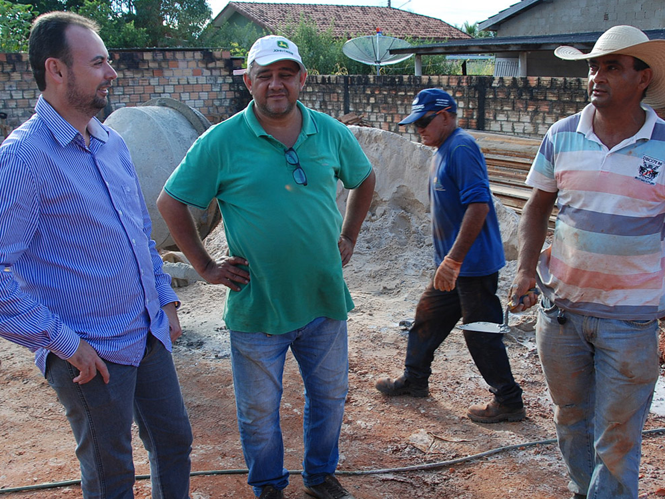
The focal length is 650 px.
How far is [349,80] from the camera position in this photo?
1270 centimetres

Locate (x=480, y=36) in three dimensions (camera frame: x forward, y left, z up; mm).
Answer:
(37964, -8711, 12523)

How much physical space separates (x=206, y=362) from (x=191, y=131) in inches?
156

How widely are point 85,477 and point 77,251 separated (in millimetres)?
776

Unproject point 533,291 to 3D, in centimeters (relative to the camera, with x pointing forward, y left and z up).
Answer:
(277, -87, -18)

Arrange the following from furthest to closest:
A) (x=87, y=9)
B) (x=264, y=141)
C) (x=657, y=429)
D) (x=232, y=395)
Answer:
(x=87, y=9) → (x=232, y=395) → (x=657, y=429) → (x=264, y=141)

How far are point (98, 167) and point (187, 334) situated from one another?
342cm

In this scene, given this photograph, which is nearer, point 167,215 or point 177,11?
point 167,215

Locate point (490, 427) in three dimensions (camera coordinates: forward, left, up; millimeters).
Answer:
(3774, -934, -1054)

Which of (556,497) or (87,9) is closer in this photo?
(556,497)

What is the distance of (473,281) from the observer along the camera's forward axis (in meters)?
3.78

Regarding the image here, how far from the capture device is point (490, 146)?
9445 millimetres

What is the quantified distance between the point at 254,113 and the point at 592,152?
137 centimetres

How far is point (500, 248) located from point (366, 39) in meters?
13.9

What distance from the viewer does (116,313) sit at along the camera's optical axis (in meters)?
2.20

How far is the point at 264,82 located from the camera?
267cm

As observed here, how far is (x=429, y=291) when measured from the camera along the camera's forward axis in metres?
4.09

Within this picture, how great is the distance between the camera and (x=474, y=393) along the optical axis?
4.26m

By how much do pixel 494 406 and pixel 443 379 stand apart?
0.68 metres

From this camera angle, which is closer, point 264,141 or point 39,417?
point 264,141

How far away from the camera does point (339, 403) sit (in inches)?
116

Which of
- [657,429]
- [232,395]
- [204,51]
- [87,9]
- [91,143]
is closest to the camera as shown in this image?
[91,143]

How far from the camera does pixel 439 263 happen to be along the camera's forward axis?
4.01 metres
